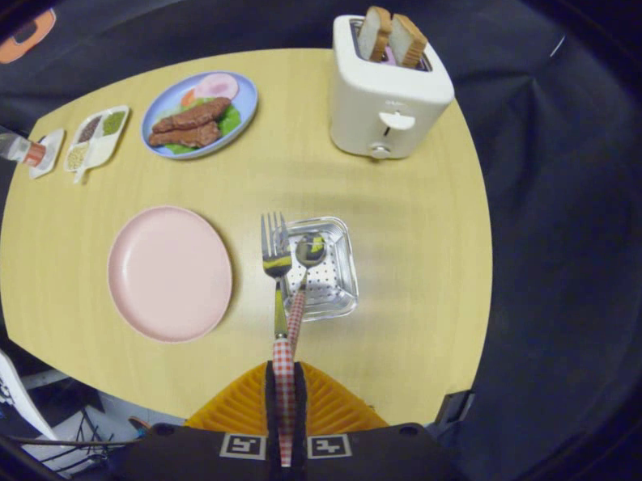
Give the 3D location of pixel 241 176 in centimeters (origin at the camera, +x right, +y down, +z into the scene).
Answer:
(-10.9, -10.4, 34.5)

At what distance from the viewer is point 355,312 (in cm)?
31.1

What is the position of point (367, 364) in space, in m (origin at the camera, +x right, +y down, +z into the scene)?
(0.065, 0.183, 0.298)

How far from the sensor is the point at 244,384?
0.101 metres

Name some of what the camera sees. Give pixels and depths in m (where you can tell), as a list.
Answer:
- divided condiment dish (97, 137): 0.320 m
- white toaster (385, 97): 0.203 m
- spoon (309, 251)
- fork (275, 251)
- wire cutlery holder (340, 293)
- small bottle (10, 148)

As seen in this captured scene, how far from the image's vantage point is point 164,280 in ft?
1.008

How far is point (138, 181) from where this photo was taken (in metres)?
0.335

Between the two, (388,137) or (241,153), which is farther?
(241,153)

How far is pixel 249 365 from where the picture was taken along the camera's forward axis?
0.294 metres

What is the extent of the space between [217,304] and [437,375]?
32.7cm

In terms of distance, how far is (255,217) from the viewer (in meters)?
0.334

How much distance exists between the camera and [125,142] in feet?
1.121

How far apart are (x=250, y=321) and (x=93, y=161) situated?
436 millimetres

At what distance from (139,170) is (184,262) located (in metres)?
0.206

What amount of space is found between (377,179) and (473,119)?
1.391ft

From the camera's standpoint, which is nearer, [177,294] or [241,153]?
[177,294]

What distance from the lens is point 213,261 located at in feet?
1.027
